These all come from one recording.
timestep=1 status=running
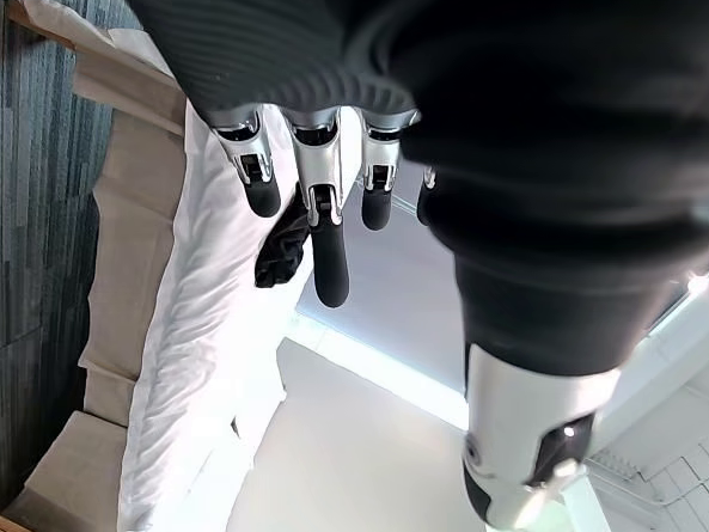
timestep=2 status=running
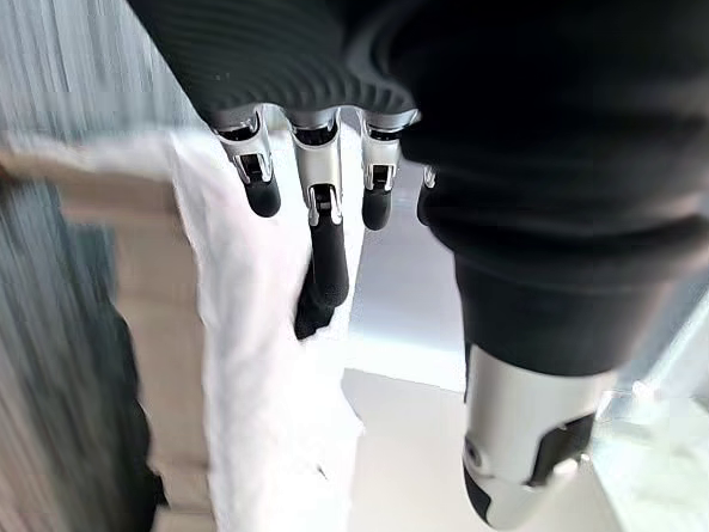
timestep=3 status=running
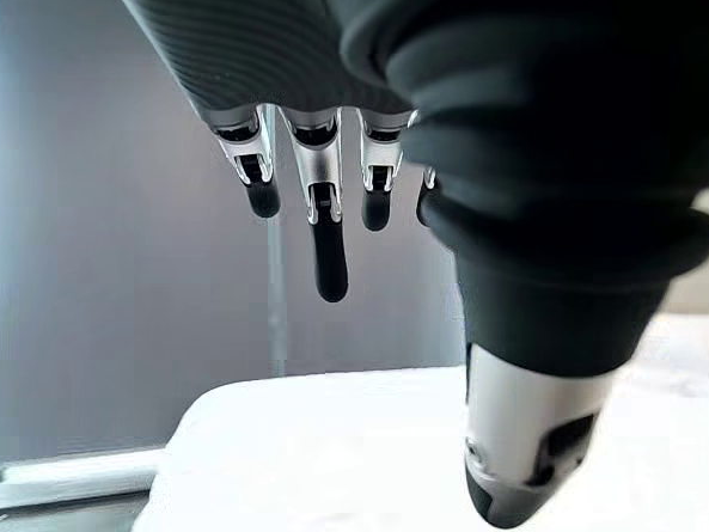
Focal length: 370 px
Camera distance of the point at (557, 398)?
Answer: 0.066 m
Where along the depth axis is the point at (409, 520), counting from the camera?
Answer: 0.368 m
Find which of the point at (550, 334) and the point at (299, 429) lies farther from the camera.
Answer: The point at (299, 429)
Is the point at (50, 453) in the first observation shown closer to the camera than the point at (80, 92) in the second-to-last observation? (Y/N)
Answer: N
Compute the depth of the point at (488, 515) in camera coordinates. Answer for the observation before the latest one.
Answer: 0.112 m
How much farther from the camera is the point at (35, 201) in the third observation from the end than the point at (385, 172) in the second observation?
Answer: 0.808 m
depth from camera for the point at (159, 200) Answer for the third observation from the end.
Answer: 0.781 m
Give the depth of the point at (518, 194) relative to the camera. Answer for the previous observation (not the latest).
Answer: 0.065 m
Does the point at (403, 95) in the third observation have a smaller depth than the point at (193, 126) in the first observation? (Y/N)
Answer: Y
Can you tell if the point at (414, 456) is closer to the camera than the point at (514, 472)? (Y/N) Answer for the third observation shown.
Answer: N
